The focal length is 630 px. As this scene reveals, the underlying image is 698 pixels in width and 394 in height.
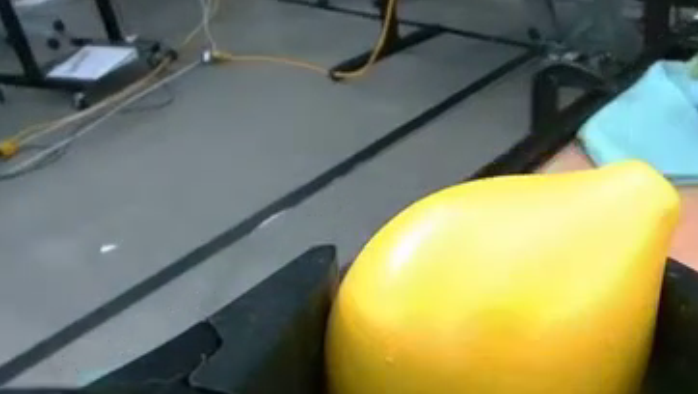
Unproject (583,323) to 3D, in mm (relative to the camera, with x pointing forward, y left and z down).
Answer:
(72, -28, 15)

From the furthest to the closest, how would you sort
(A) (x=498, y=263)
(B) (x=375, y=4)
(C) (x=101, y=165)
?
(B) (x=375, y=4)
(C) (x=101, y=165)
(A) (x=498, y=263)

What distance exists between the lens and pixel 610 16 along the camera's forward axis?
2726 millimetres

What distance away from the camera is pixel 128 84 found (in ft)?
10.405

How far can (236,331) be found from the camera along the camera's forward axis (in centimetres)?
7.5

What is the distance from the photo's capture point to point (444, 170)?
209.6 cm

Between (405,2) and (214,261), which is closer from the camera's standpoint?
(214,261)

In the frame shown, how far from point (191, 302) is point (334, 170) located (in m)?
0.702

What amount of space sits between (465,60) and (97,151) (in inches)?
64.08

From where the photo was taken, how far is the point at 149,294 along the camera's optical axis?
176.5 cm

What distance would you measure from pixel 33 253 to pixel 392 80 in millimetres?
1563

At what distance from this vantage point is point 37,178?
2432 millimetres

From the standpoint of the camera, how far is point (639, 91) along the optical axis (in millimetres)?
547

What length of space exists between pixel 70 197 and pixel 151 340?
887 millimetres

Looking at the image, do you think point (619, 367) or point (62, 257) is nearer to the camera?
point (619, 367)

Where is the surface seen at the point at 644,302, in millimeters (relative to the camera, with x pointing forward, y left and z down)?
(82, -41, 15)

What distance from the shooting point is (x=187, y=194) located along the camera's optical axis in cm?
219.8

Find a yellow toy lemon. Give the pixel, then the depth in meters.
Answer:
[498,321], 0.070 meters
